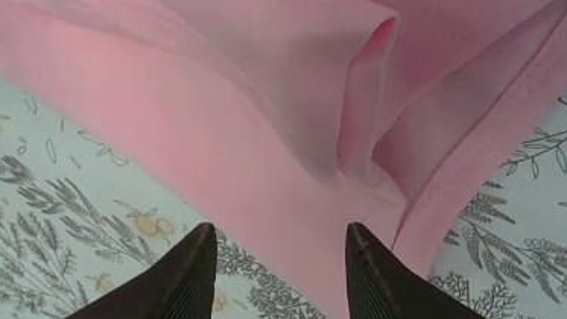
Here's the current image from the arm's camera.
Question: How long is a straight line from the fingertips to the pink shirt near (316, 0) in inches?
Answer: about 2.3 in

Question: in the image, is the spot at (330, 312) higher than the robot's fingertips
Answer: no

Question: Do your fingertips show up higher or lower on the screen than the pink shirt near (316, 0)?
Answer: lower

